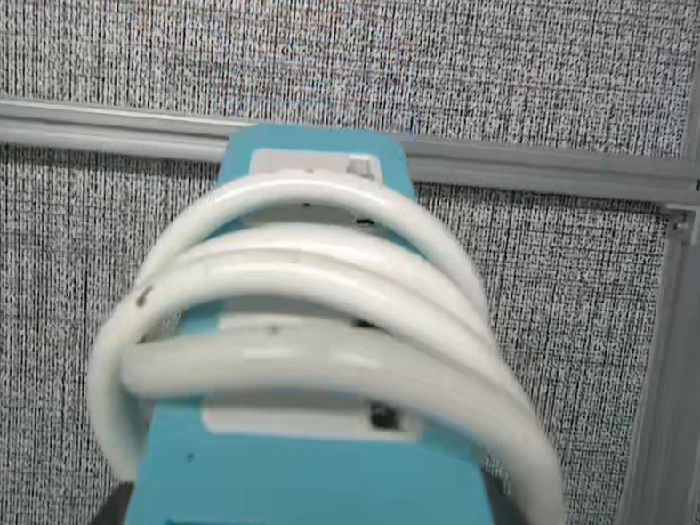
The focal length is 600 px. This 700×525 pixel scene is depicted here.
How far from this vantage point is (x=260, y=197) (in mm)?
109

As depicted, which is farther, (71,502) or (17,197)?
(71,502)

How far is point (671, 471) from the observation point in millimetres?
507

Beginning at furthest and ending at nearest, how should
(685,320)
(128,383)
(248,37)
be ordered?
(685,320)
(248,37)
(128,383)

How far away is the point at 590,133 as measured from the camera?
467 millimetres

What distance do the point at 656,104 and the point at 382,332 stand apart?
0.46 meters

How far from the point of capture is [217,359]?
8.6 centimetres

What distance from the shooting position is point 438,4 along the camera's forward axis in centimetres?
43.4

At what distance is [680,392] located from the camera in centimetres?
49.3

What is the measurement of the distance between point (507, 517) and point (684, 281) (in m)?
0.45

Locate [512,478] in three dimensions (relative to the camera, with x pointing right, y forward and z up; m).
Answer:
(0.024, 0.095, -0.029)

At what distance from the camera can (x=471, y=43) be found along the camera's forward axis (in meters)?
0.44

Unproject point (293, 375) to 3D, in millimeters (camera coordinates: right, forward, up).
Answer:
(-8, 86, -14)

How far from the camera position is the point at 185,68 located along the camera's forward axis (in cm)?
43.1

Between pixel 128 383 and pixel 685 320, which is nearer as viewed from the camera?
pixel 128 383

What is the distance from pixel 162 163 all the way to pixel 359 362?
1.311 feet

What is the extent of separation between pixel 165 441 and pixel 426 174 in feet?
1.19

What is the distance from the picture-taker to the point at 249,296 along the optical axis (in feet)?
0.32

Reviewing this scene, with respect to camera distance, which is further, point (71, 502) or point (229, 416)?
point (71, 502)

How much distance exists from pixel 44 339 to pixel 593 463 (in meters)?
0.46

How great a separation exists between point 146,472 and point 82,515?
48.7 cm

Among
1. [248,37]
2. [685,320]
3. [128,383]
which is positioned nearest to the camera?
[128,383]

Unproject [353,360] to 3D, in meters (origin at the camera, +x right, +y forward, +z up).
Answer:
(0.000, 0.087, -0.012)
